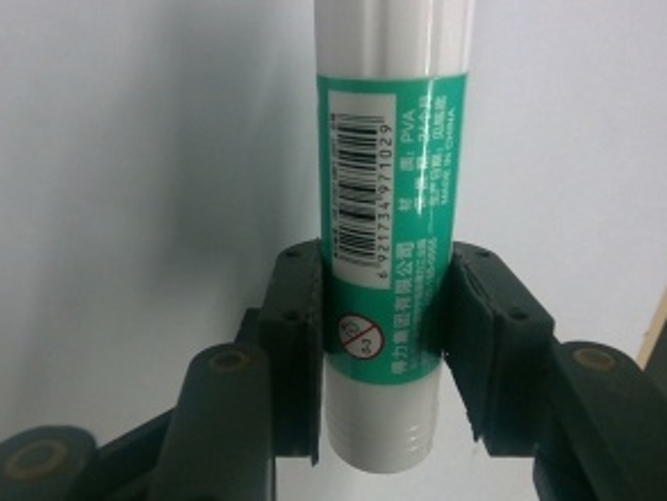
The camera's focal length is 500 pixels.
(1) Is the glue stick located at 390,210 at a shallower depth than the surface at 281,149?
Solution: yes
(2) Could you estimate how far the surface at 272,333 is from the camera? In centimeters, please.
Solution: about 7.1 cm
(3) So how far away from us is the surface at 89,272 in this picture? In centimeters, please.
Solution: about 9.9 cm
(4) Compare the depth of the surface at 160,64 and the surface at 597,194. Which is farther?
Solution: the surface at 597,194
